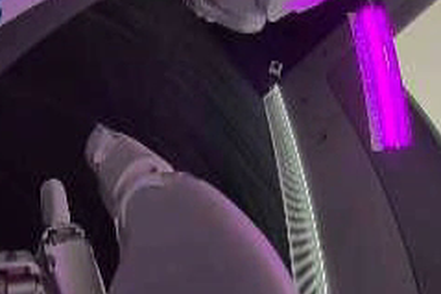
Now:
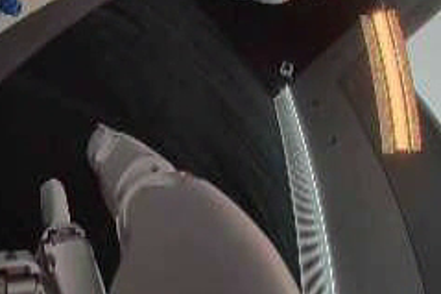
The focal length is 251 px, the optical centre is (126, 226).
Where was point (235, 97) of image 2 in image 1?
[224, 96]
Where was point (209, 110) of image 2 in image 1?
[198, 110]
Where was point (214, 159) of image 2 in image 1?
[204, 159]
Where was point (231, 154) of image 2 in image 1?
[220, 153]
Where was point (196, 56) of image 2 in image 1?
[184, 56]
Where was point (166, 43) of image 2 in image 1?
[155, 44]
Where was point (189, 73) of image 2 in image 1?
[177, 73]
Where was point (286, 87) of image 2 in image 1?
[275, 86]
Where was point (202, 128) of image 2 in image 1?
[190, 128]
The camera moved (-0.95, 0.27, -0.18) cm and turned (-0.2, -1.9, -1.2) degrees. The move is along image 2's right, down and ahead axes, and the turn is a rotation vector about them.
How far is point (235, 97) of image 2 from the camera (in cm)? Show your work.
Same point in image 1: (224, 96)
Lens distortion: too large to triangulate
Depth ≈ 179.6 cm
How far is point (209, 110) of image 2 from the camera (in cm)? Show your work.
Same point in image 1: (198, 110)
Lens distortion: too large to triangulate
Depth ≈ 145.9 cm
